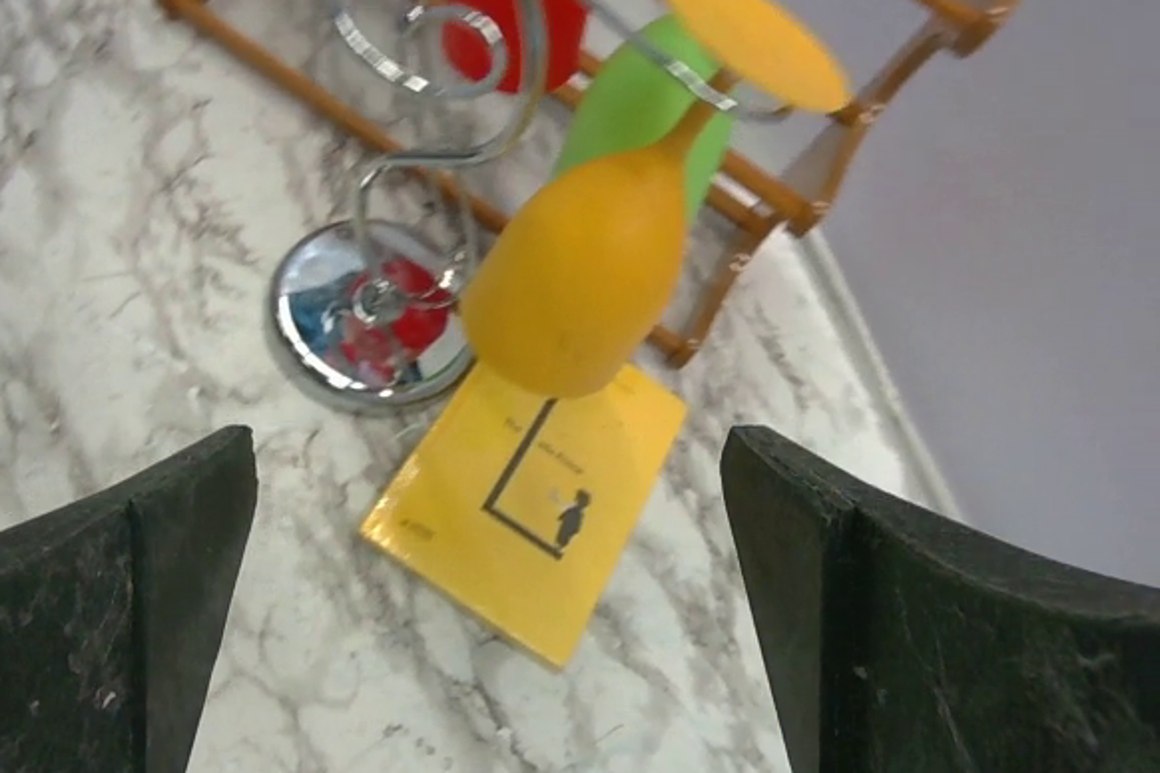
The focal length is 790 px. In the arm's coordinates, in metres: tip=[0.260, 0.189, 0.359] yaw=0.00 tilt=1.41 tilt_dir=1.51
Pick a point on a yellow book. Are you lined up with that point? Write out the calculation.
Yellow book: pixel (511, 509)
Spot straight below the gripper: (300, 670)
Gap right in the picture ≈ 0.118 m
Gap up in the picture ≈ 0.098 m
Picture right, in the arm's axes = (cos(yaw), sin(yaw)) = (cos(0.00), sin(0.00)) = (1.000, 0.000)
Picture up, in the arm's axes = (-sin(yaw), cos(yaw)) = (0.000, 1.000)
Move = gap right * picture right + gap up * picture up = 0.118 * (1.000, 0.000) + 0.098 * (0.000, 1.000) = (0.118, 0.098) m
New position = tip + move = (0.260, 0.189) + (0.118, 0.098) = (0.378, 0.287) m
Distance to move = sqrt(0.118^2 + 0.098^2) = 0.153 m
Lined up (within 0.02 m)? 0.153 >= 0.02, so no
